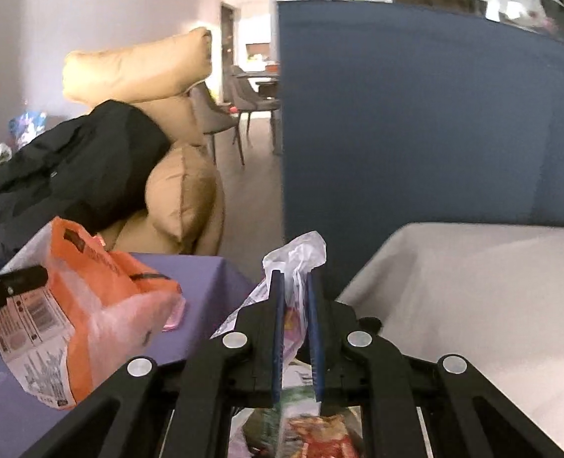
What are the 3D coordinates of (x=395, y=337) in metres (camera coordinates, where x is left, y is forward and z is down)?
(-0.106, 0.266, 0.105)

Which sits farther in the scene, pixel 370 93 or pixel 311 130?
pixel 311 130

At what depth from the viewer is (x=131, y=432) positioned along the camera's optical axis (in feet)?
0.157

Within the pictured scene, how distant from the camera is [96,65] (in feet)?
2.957

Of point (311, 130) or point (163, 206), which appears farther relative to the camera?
point (163, 206)

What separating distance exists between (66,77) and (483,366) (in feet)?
4.657

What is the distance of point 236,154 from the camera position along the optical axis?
3117mm

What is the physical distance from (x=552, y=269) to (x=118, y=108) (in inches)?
42.73

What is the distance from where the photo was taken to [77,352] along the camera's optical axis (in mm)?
144

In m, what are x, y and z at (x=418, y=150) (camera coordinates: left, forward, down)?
(-0.166, 0.340, -0.093)

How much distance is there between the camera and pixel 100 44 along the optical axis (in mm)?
2118

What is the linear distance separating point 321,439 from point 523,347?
0.206 meters

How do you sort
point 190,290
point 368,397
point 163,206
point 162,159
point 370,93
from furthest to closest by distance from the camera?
point 162,159
point 163,206
point 190,290
point 370,93
point 368,397

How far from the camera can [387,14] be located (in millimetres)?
267

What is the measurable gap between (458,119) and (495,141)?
0.061 m

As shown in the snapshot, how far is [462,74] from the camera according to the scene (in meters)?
0.281

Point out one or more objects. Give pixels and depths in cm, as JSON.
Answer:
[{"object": "blue partition", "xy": [441, 127], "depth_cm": 32.0}, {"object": "cartoon-printed plastic wrapper", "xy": [292, 261], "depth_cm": 13.3}, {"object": "white-lined trash bin", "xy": [296, 450], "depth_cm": 25.0}]

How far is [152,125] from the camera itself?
0.834 meters
